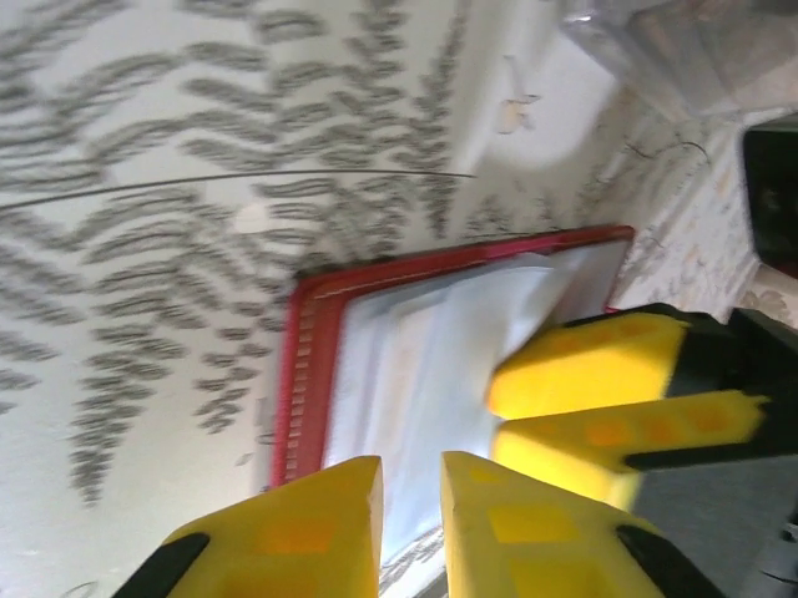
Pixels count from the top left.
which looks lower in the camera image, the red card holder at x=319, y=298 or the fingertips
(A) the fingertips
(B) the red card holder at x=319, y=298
A
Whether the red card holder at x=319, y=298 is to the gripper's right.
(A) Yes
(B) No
B
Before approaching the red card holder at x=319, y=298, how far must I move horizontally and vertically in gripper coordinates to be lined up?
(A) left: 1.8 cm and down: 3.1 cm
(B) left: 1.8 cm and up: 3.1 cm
B
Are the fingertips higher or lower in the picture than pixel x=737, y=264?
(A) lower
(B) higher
A
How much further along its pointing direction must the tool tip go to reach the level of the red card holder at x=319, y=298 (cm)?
1.4 cm
